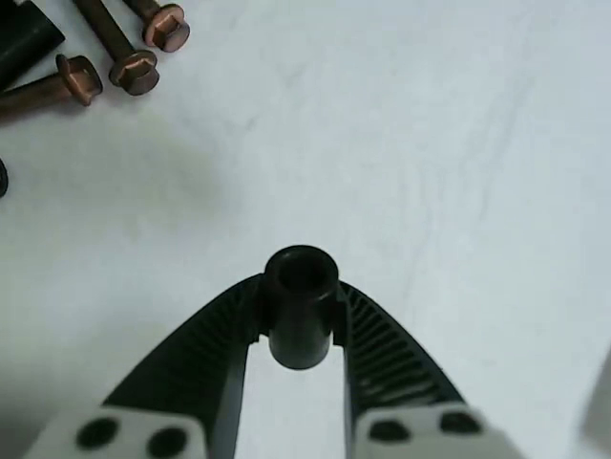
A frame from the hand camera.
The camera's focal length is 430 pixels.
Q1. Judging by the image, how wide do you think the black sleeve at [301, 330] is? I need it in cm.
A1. 2.0 cm, roughly.

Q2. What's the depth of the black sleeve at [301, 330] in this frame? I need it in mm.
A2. Its depth is about 119 mm.

